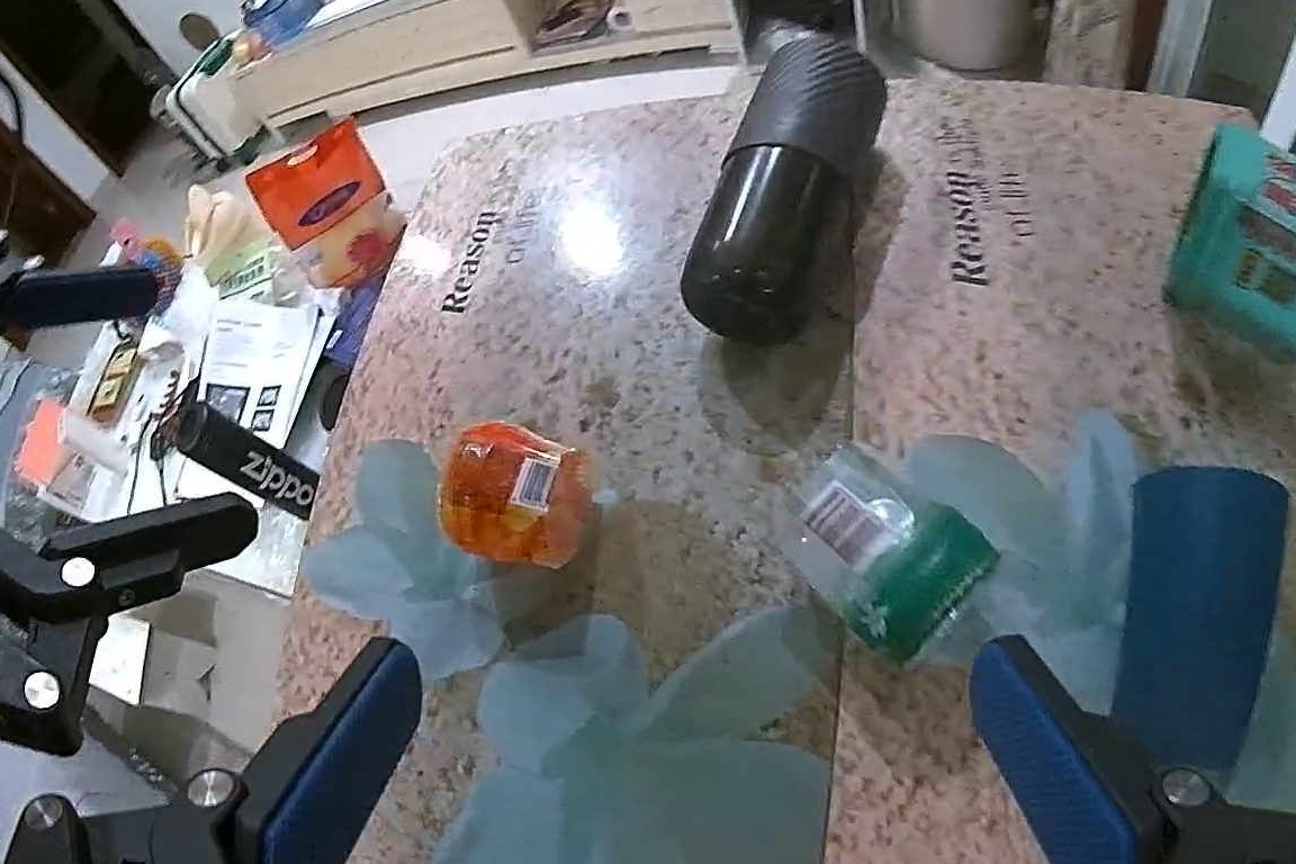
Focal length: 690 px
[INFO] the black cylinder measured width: 7 centimeters
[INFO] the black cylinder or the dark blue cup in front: the dark blue cup
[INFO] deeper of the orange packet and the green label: the orange packet
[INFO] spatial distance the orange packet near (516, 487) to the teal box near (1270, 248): 36 centimeters
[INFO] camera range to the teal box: 23 centimeters
